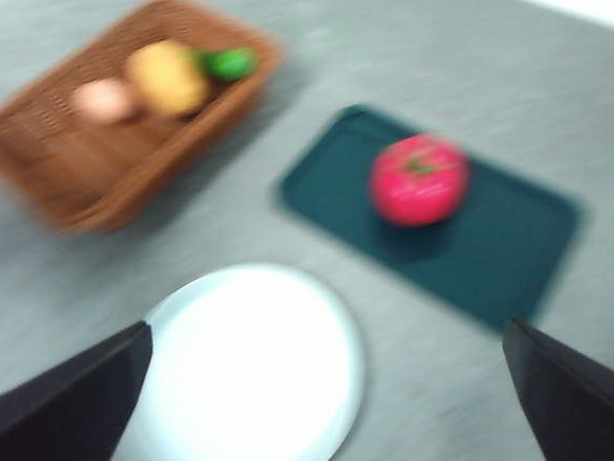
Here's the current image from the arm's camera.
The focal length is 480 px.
How far is the point at <174, 420> from where the picture was taken? Answer: 38.5 cm
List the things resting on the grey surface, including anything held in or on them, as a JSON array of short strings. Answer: ["brown basket", "yellow item", "green item", "pinkish item", "dark tray", "red tomato", "white plate"]
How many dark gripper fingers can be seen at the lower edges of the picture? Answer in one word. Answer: Two
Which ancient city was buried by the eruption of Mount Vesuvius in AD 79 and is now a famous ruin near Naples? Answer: Pompeii
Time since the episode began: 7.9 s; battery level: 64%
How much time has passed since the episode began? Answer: 7.9 s have passed since the episode began.
How far is the dark tray near <500, 254> from where the picture was taken? Answer: 42.6 cm
Tell me how far into the scene the point at <130, 184> sits, measured from the camera. Answer: 43.9 cm
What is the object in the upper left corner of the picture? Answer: It is a brown woven-looking basket.
